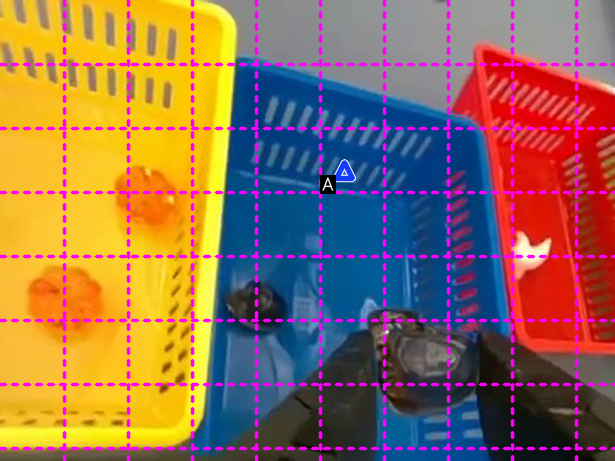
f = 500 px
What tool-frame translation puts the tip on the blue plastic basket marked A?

24 mm to the left, then 19 mm up, then 146 mm forward

